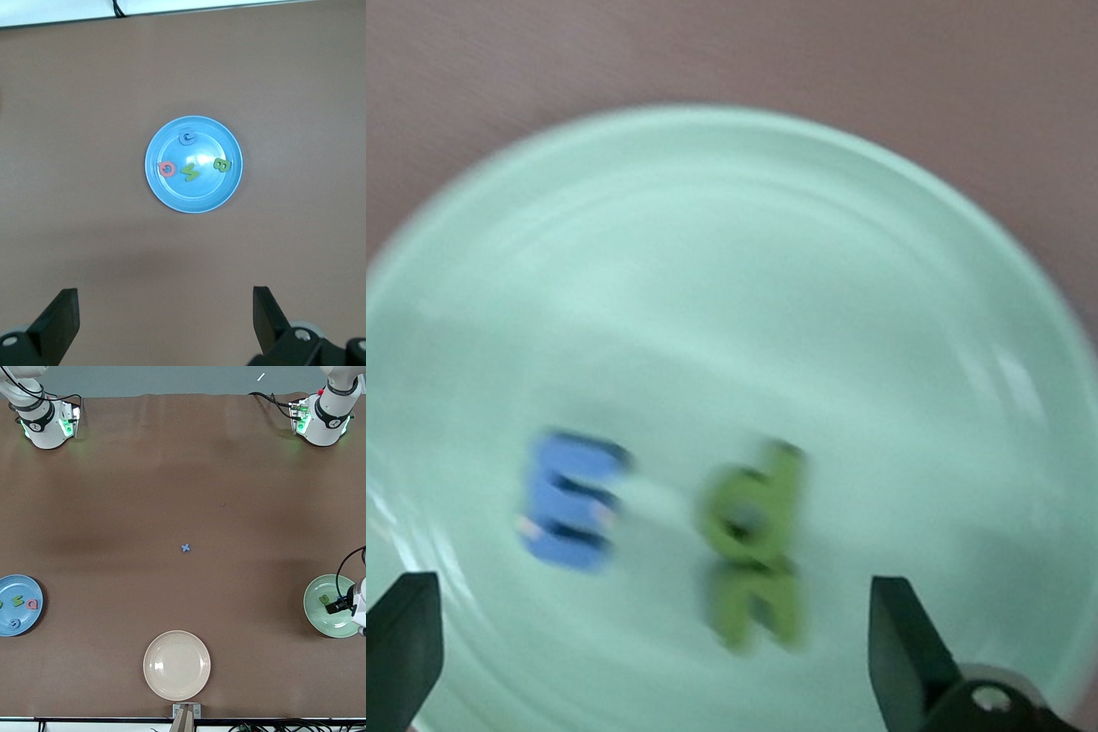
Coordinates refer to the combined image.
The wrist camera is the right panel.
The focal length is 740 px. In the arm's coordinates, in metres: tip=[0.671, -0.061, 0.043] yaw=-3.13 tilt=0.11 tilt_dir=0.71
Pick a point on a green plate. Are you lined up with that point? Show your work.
Green plate: at (717, 238)
Where the gripper would land: (678, 535)
Gap right in the picture ≈ 0.013 m
Gap up in the picture ≈ 0.083 m
Picture right, in the arm's axes = (cos(yaw), sin(yaw)) = (cos(-3.13), sin(-3.13)) = (-1.000, -0.012)
Picture up, in the arm's axes = (-sin(yaw), cos(yaw)) = (0.012, -1.000)
Move = gap right × picture right + gap up × picture up = 0.013 × (-1.000, -0.012) + 0.083 × (0.012, -1.000) = (-0.012, -0.083) m
Target = tip + move = (0.671, -0.061) + (-0.012, -0.083) = (0.659, -0.144) m
Distance to move = √((-0.012)² + (-0.083)²) = 0.084 m
Lined up (within 0.02 m)? 0.084 ≥ 0.02, so no
